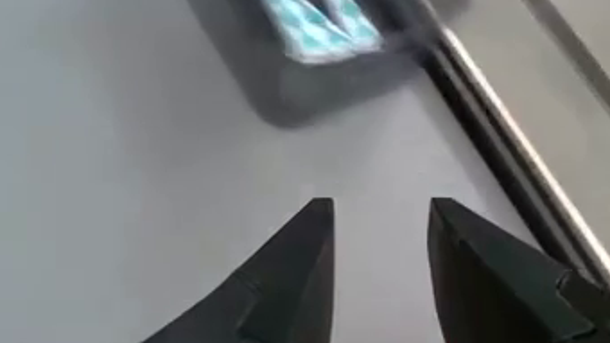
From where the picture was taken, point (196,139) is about 0.356 m away.
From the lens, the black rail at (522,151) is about 0.373 m away.
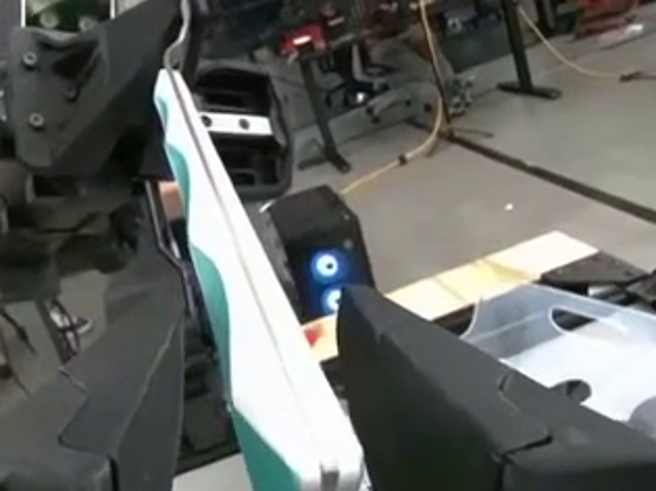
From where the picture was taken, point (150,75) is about 0.204 m away.
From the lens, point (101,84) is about 0.213 m away.
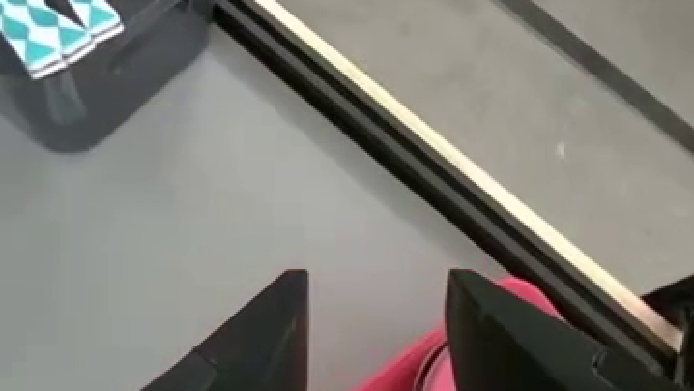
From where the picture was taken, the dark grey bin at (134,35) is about 0.291 m away.
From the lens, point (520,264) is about 0.345 m away.
